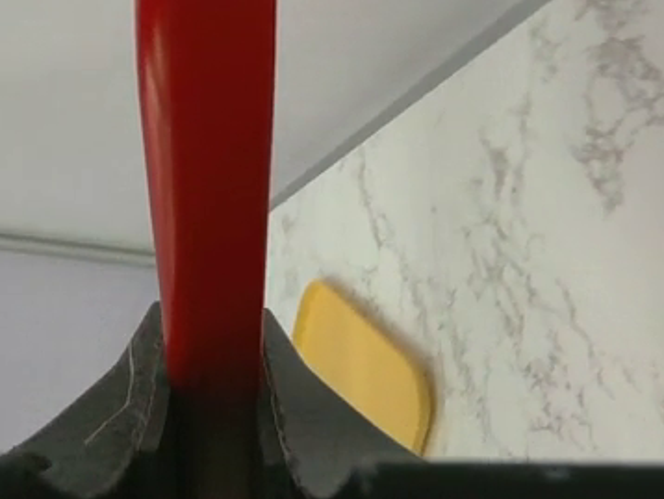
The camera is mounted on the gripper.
depth reading for the spot at (4, 212) (cm): 87.4
depth of the spot at (321, 12) (cm): 47.7
nearer the camera, the spot at (134, 388) or the spot at (596, 214): spot at (134, 388)
the spot at (549, 229) z distance from camera (cm): 42.0
the spot at (134, 388) → the spot at (321, 12) length (cm): 41.9
